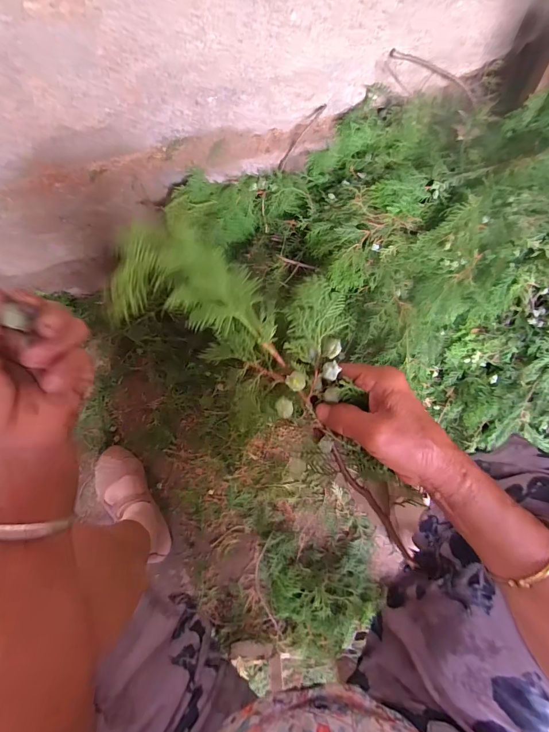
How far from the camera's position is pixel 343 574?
0.638m

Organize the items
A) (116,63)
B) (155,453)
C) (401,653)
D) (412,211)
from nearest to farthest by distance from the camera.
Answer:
(401,653), (116,63), (412,211), (155,453)

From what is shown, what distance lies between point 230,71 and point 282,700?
0.789 metres

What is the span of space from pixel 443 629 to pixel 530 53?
897mm

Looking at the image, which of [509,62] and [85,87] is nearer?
[85,87]

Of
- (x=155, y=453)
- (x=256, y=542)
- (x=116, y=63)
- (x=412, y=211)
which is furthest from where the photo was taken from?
(x=155, y=453)

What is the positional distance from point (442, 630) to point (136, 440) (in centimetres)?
61.3

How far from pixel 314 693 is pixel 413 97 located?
0.867 metres

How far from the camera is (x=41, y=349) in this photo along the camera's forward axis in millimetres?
224

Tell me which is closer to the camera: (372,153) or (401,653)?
(401,653)

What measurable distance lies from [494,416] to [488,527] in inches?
18.49

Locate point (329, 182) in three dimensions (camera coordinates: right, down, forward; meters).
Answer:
(0.105, -0.349, 0.663)

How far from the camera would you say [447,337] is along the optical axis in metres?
0.634

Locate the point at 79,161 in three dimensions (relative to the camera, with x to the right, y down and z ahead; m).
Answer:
(-0.351, -0.367, 0.626)

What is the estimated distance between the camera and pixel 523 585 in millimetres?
245

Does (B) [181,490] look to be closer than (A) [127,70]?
No

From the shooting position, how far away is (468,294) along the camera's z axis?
0.590 m

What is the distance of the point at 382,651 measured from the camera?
1.296ft

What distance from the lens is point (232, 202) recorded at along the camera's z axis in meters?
0.648

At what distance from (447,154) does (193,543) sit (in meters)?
0.852

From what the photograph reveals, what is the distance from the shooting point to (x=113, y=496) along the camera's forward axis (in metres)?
0.652

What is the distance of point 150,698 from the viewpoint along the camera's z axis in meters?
0.288

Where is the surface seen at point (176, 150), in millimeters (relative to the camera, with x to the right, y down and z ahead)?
(-172, -379, 612)
